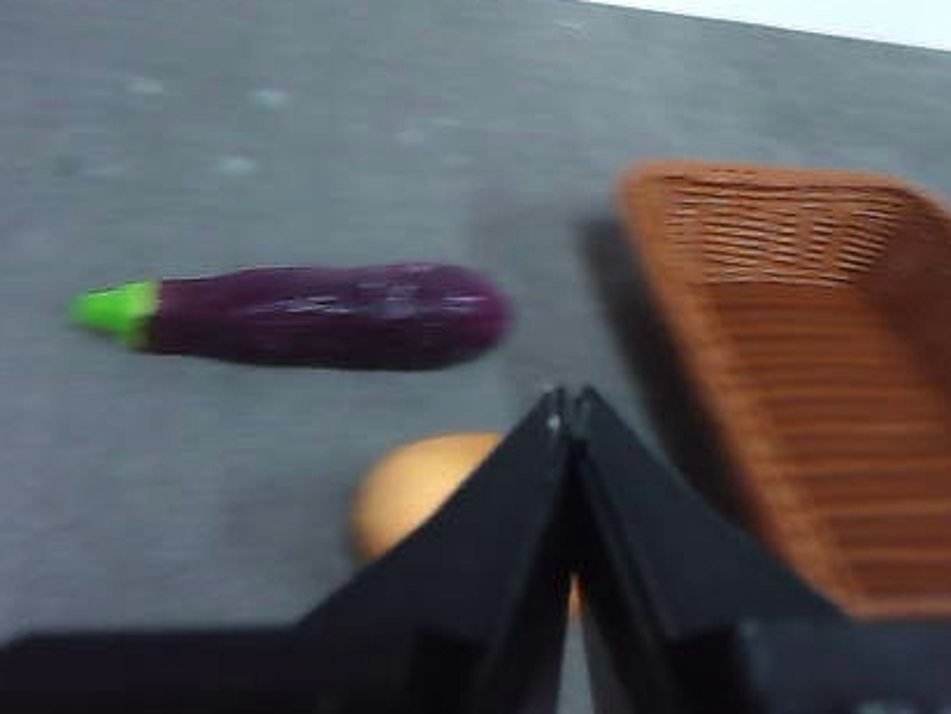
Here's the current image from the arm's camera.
With respect to the gripper tips, the lateral displacement of the purple eggplant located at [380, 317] is 7.7 cm to the left.
The distance separating the woven brown basket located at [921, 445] from the fingertips is 40.2 cm.
Ignoring sideways offset, the purple eggplant is ahead of the fingertips along the gripper's pointing direction by 27.0 cm.
